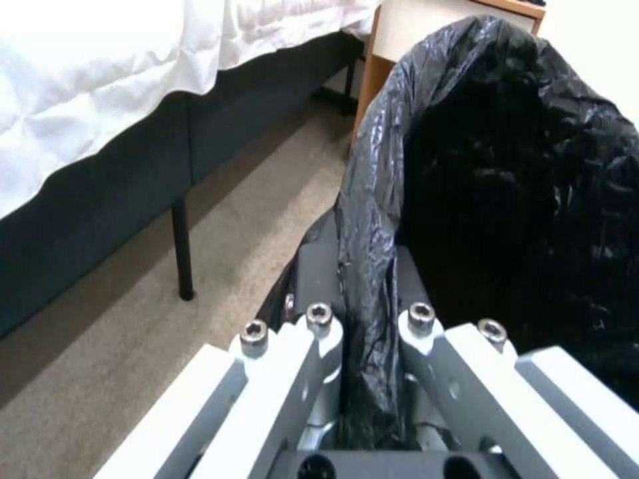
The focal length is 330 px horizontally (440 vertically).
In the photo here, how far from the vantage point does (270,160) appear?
3.327ft

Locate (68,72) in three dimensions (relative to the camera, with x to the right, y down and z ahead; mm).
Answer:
(-183, -91, 235)

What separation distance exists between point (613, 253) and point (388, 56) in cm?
82.7

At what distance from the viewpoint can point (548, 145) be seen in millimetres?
178

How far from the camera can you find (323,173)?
1.017 meters

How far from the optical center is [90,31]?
24.1 cm

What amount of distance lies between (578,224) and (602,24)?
1200mm

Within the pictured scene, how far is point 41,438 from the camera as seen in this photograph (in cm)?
44.4

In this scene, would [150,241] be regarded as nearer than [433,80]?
No

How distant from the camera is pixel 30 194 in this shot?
0.238m

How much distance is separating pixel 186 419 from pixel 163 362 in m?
0.545

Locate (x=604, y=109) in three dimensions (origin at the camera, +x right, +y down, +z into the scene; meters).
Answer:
(0.148, -0.050, 0.165)

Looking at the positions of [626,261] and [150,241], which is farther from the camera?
[150,241]

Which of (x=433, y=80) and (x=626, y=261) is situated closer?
(x=433, y=80)

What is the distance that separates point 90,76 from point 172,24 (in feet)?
0.307

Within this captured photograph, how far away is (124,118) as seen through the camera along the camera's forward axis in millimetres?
303

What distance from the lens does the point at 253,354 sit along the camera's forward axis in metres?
0.087

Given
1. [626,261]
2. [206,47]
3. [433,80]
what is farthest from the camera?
[206,47]

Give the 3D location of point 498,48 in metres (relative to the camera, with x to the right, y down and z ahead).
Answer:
(0.088, -0.069, 0.156)

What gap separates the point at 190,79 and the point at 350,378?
35.5 centimetres

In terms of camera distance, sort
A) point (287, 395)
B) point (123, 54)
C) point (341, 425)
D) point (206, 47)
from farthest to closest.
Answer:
1. point (206, 47)
2. point (123, 54)
3. point (341, 425)
4. point (287, 395)

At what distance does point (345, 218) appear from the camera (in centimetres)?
11.5

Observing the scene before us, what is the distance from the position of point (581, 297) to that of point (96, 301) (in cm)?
69.7
